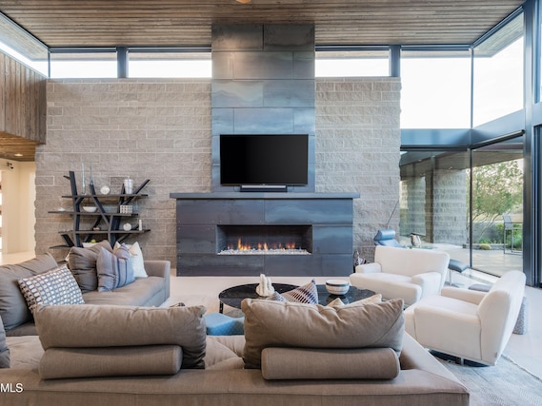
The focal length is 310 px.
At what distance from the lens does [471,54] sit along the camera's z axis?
5.75 m

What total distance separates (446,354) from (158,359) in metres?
2.24

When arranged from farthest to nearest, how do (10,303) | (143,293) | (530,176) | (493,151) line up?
(493,151) > (530,176) > (143,293) > (10,303)

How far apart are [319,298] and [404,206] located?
12.4ft

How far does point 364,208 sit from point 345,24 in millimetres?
3069

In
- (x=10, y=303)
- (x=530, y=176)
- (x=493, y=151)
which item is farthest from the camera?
(x=493, y=151)

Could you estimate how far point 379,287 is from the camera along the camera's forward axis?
3.40m

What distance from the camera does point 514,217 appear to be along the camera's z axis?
490 cm

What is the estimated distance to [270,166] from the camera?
5.14 metres

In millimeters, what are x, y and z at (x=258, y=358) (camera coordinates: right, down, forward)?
(-49, 606, 1205)

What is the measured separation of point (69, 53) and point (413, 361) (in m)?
6.92

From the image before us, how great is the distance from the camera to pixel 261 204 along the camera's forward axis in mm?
4939

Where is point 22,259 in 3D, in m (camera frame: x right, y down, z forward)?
(-5.38, 1.22, 6.53)

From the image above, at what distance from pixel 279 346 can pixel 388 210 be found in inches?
192

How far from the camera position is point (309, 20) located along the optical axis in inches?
198

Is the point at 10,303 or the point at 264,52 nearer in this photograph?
the point at 10,303

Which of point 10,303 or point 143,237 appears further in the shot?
point 143,237

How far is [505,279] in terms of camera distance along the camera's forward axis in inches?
91.0

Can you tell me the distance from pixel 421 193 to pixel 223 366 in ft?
18.3

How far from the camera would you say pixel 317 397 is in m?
1.07

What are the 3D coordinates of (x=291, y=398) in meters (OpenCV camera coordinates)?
(0.07, 0.67, 1.06)

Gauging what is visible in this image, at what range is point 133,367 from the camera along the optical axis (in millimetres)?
1084

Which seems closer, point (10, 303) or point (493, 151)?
point (10, 303)
